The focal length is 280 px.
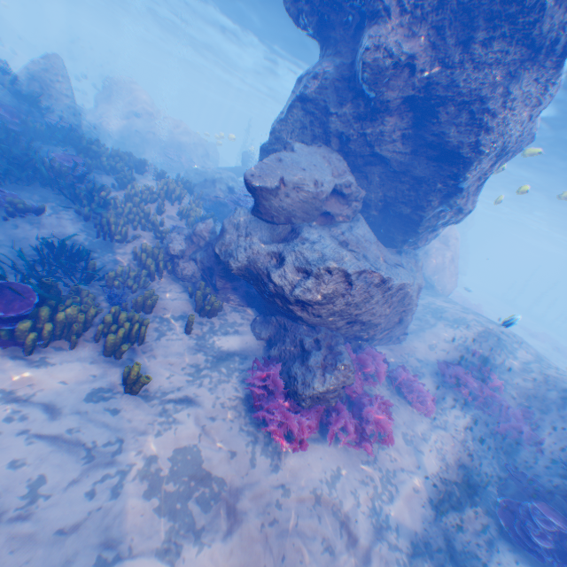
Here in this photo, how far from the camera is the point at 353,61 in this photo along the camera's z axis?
7.31 meters

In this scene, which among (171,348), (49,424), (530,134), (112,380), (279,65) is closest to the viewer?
(49,424)

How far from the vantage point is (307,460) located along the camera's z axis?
229 inches

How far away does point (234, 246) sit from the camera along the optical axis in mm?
7242

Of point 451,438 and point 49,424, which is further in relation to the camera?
point 451,438

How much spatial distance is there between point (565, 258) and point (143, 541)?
90700 millimetres

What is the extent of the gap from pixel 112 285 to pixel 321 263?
5257mm

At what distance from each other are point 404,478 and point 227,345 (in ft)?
17.4

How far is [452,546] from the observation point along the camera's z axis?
19.2 feet

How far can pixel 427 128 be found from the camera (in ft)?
24.9

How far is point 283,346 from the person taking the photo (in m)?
7.41

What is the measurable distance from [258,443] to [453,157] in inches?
329

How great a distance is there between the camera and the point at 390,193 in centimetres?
934

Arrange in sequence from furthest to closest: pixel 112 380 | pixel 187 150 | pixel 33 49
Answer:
1. pixel 33 49
2. pixel 187 150
3. pixel 112 380

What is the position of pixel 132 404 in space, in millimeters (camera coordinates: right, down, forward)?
(-2672, 2139, 5016)

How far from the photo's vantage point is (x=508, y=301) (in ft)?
156

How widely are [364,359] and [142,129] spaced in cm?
2285

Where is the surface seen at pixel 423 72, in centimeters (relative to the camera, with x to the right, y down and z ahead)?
(338, -511, 686)

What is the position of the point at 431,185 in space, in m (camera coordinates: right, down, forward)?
(4.37, -2.90, 8.40)

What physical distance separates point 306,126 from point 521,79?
529cm

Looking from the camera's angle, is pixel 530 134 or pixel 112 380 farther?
pixel 530 134

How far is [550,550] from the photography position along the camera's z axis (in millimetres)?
6309
